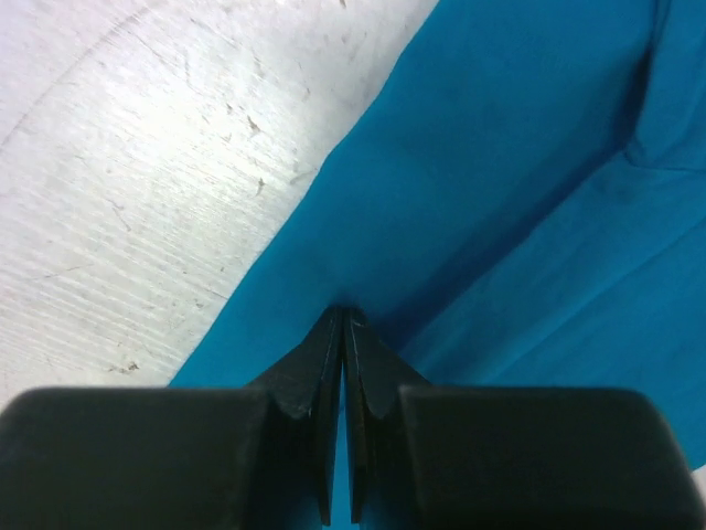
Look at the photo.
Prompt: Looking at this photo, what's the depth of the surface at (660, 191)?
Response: Approx. 126 mm.

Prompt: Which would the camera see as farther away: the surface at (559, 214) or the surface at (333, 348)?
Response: The surface at (559, 214).

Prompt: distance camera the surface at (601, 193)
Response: Approx. 128 mm.

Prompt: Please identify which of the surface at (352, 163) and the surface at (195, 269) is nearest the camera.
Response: The surface at (352, 163).

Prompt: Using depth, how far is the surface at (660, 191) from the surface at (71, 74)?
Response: Approx. 169 mm.

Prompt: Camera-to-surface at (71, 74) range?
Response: Approx. 116 mm.

